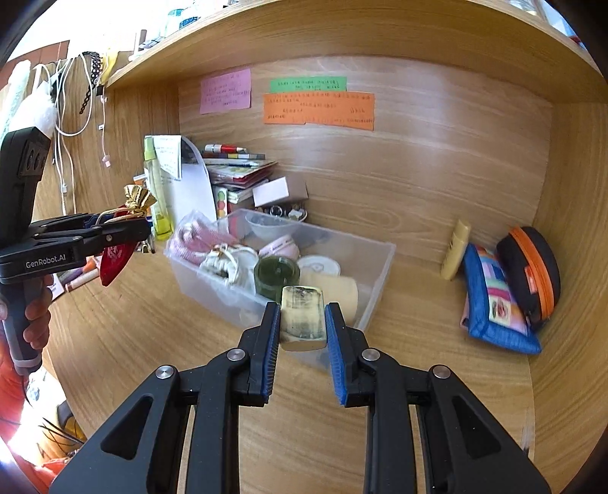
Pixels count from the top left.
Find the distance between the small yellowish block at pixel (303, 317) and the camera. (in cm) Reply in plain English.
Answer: Estimated at 11.9 centimetres.
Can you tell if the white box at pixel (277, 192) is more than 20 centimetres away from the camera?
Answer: yes
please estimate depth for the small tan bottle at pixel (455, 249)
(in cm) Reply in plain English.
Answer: Depth: 30.7 centimetres.
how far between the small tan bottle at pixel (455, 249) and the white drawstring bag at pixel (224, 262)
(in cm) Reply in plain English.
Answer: My estimate is 32.9 centimetres.
